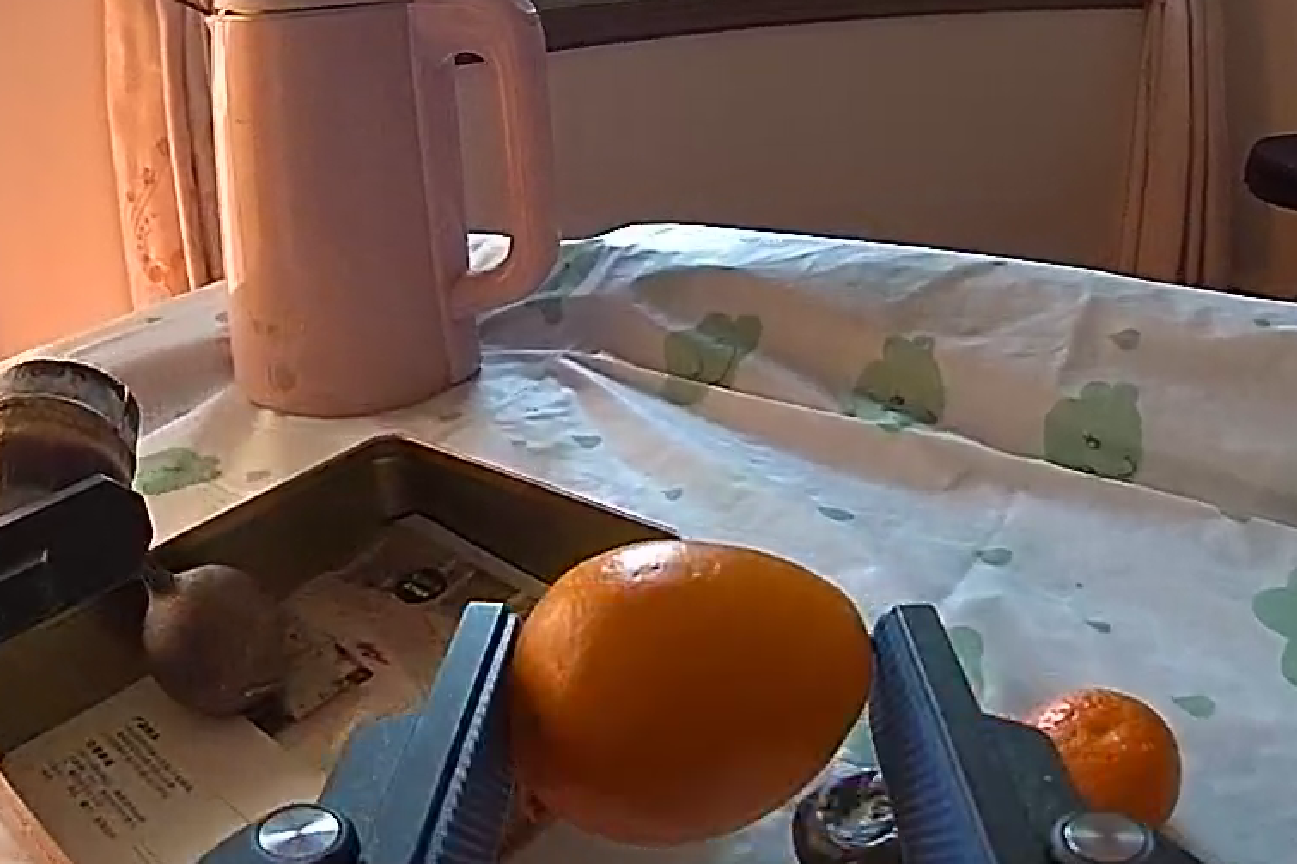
From the image, the width of the orange at pixel <682, 681> is estimated at 0.04 metres.
Of the dark brown fruit at pixel <846, 828> and the orange at pixel <682, 681>, the one with the larger depth is the dark brown fruit.
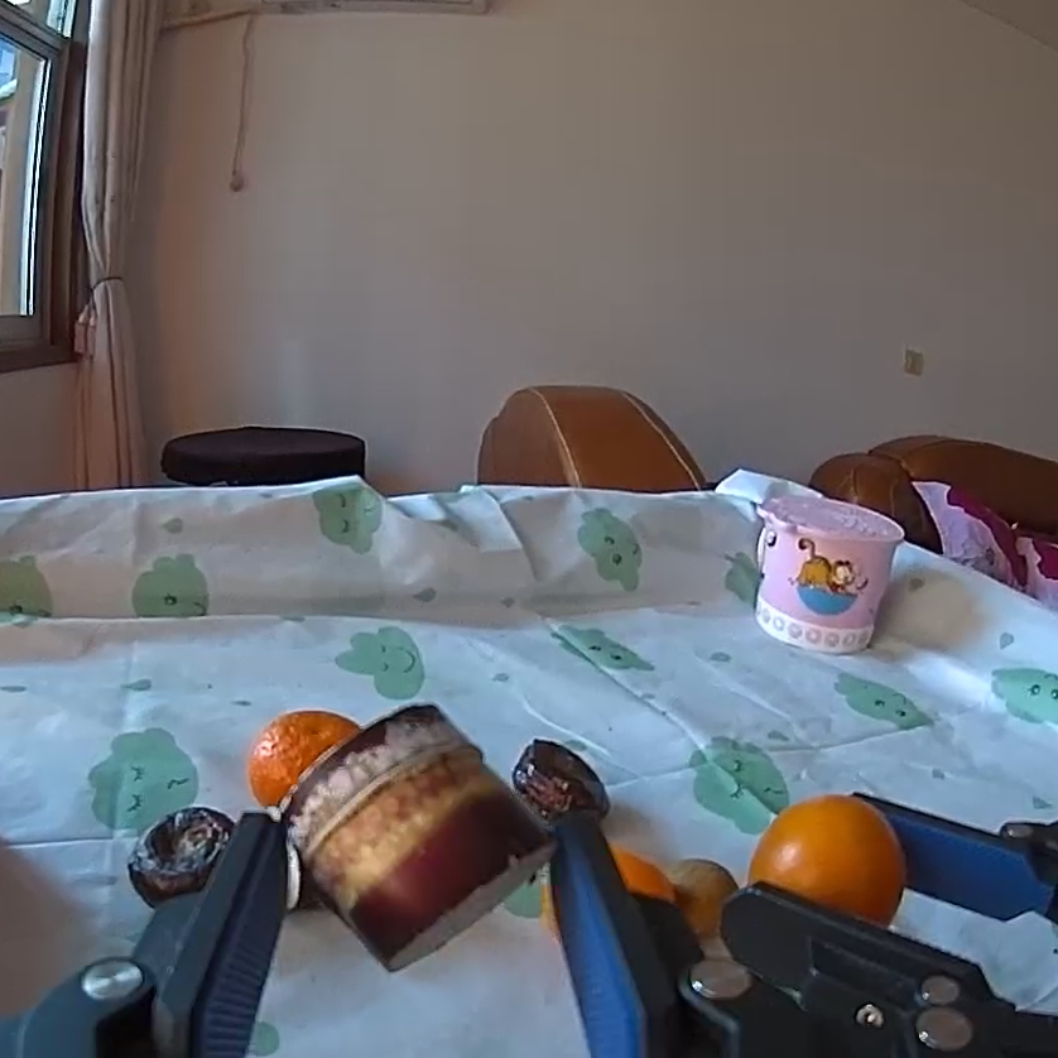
From the image, the width of the brown-banded cylindrical tin is estimated at 0.03 metres.
Of the pink cup and the tangerine at pixel <835, 854>, the one with the larger depth is the pink cup.
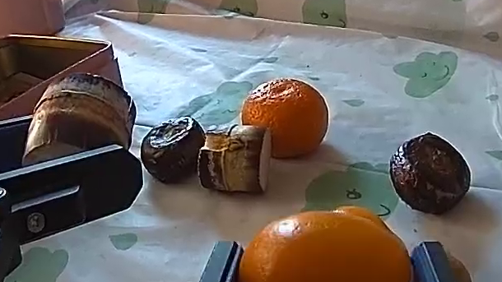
From the image, the width of the dark brown fruit at pixel <430, 174> is estimated at 0.04 metres.
Of the orange at pixel <320, 278> and the dark brown fruit at pixel <430, 174>, the one with the larger depth is the dark brown fruit.
